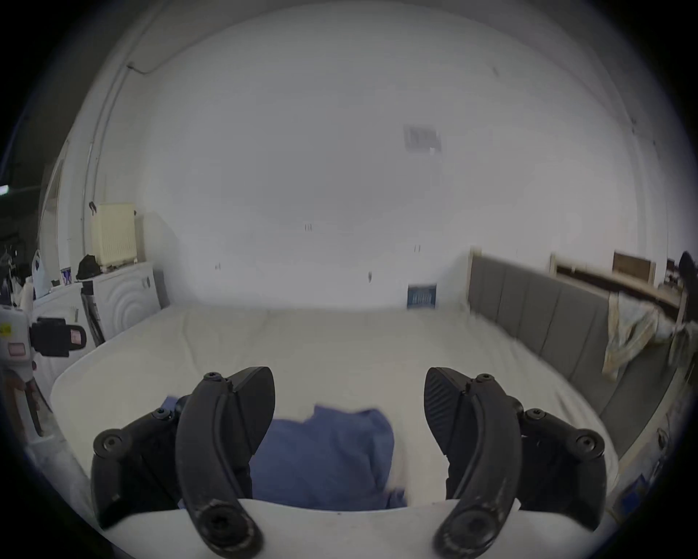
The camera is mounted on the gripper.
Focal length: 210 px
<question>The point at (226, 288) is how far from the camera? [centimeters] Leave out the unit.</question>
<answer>121.3</answer>
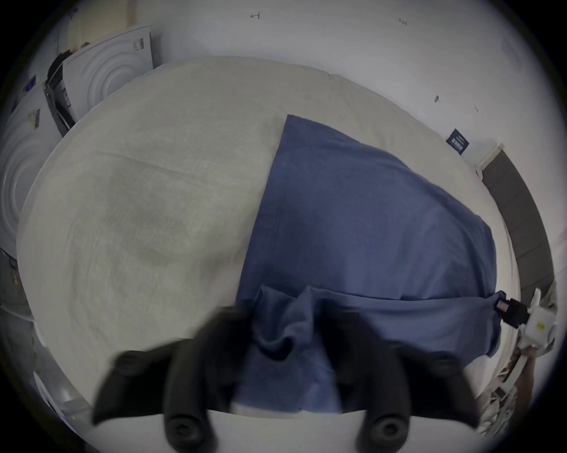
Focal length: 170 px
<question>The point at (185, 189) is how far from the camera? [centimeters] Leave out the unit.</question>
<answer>14.7</answer>
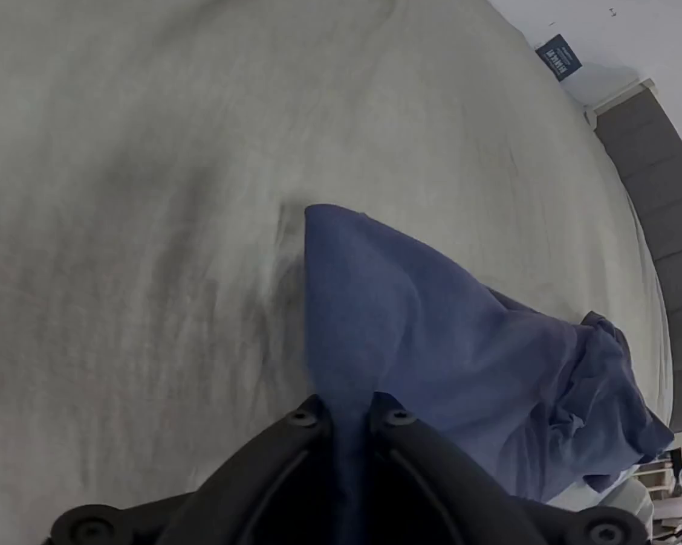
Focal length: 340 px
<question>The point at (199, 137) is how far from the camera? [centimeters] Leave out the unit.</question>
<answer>12.4</answer>
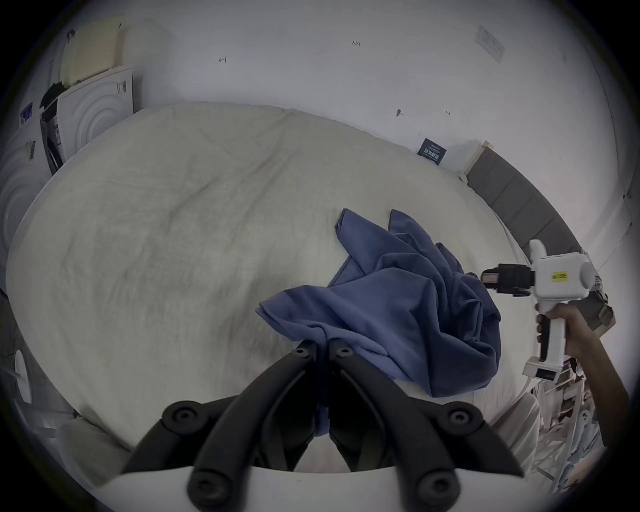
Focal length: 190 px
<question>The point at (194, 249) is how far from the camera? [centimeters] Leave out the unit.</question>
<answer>20.5</answer>
